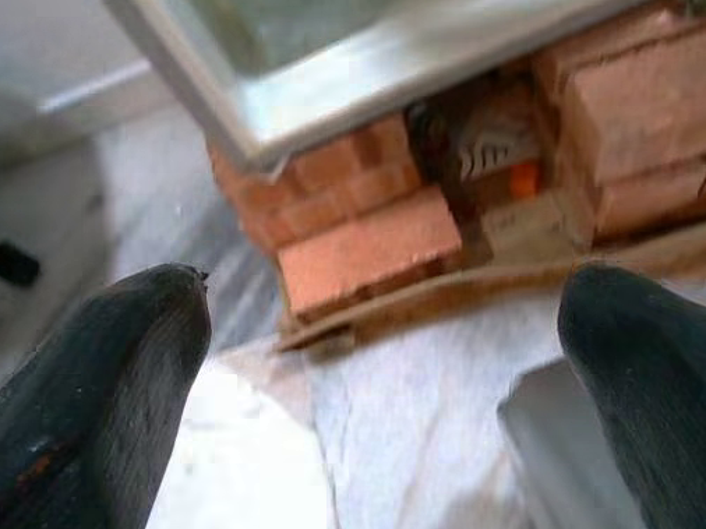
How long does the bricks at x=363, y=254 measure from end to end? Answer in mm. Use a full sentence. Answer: The maximum extent of the bricks at x=363, y=254 is roughly 203 millimeters.
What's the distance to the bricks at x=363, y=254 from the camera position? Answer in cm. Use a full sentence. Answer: The distance from the camera to the bricks at x=363, y=254 is 64.0 centimeters.
